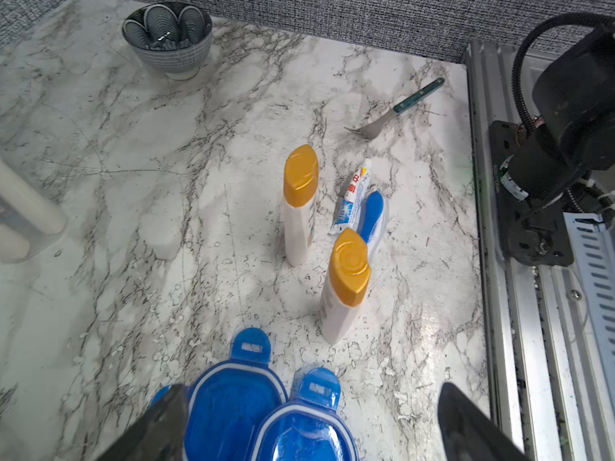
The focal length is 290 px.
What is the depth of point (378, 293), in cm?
28.3
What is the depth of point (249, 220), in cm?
31.2
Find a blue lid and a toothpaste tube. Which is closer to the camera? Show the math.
Blue lid: at (236, 392), depth ≈ 23.2 cm
Toothpaste tube: at (348, 215), depth ≈ 30.4 cm
Compare the depths: 23.2 < 30.4
Closer to the camera: blue lid
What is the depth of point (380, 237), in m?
0.307
